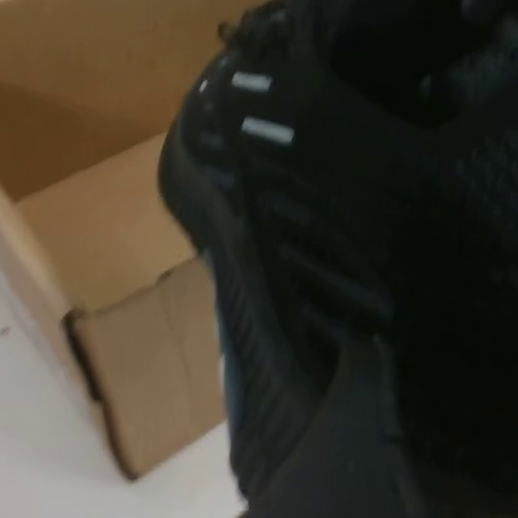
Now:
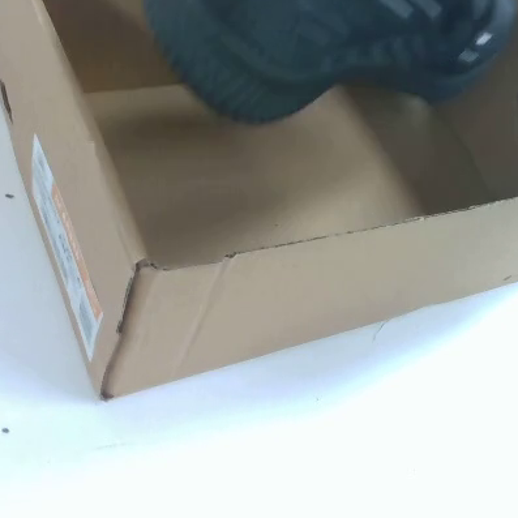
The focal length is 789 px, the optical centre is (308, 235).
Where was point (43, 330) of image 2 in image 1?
[54, 431]
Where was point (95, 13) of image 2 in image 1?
[16, 106]
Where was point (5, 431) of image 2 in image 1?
out of view
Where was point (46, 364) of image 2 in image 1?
[64, 464]
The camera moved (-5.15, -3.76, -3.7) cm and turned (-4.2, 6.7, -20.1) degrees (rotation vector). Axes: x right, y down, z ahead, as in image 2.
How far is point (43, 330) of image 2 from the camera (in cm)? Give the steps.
In image 1: (54, 431)
Lens distortion: small
With the camera's turn undone = (54, 431) rotated by (4.2, -6.7, 20.1) degrees = (-92, 261)
Disparity in x = -92 − 43 = -135 px
Pixels from centre = -92 − 308 = -400 px
Depth = (focal length × move right − pixels from centre × move ahead) ÷ disparity = (789 × (-5.15) − (-400) × (-3.7)) ÷ (-135) = (-4063.35 − 1480) ÷ (-135) = -5543.35 ÷ (-135) = 41.1 cm
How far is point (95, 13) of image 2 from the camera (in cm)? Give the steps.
In image 1: (16, 106)
Lens distortion: small
With the camera's turn undone = (16, 106) rotated by (4.2, -6.7, 20.1) degrees = (-21, -77)
Disparity in x = -21 − 95 = -116 px
Pixels from centre = -21 − 308 = -329 px
Depth = (focal length × move right − pixels from centre × move ahead) ÷ disparity = (789 × (-5.15) − (-329) × (-3.7)) ÷ (-116) = (-4063.35 − 1217.3) ÷ (-116) = -5280.65 ÷ (-116) = 45.5 cm
